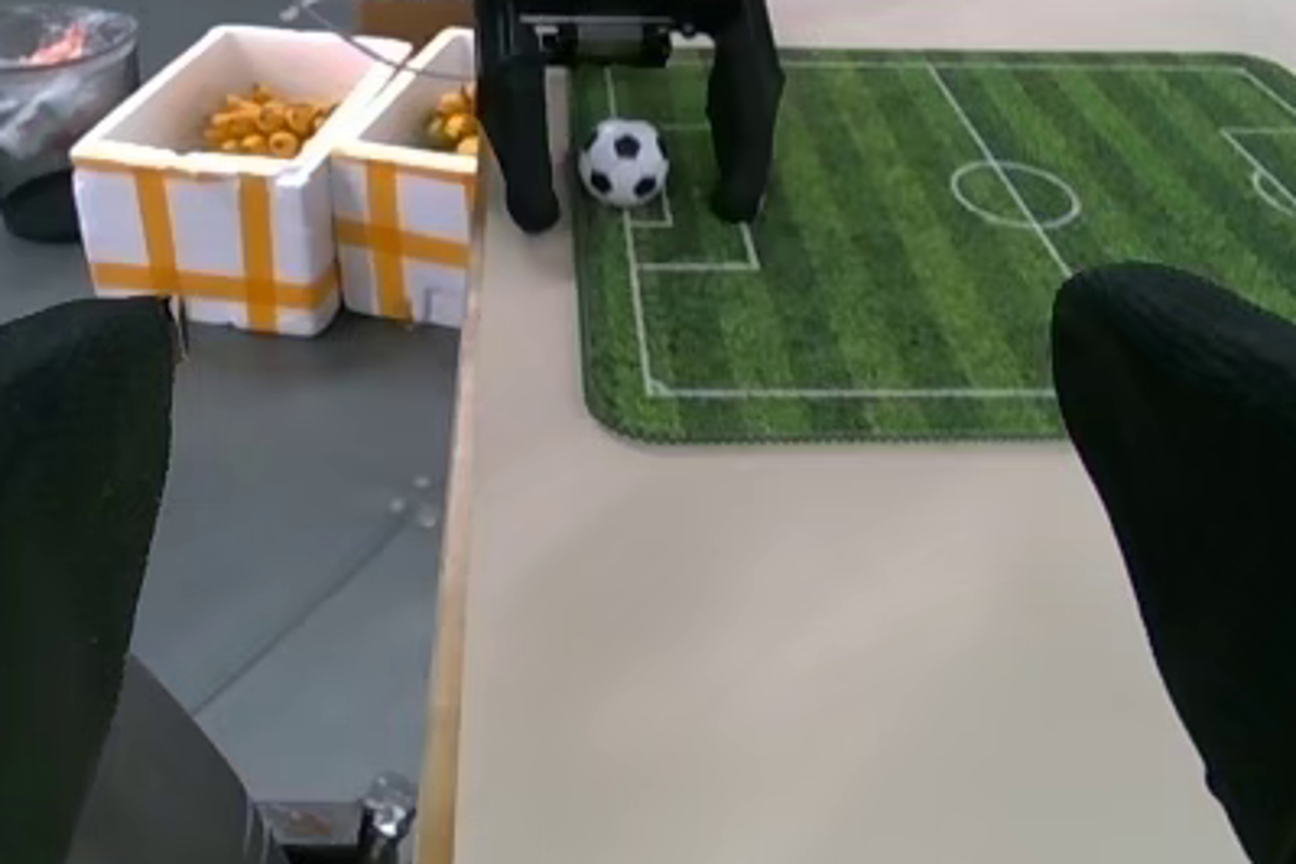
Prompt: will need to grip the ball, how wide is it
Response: approx. 0.023 m

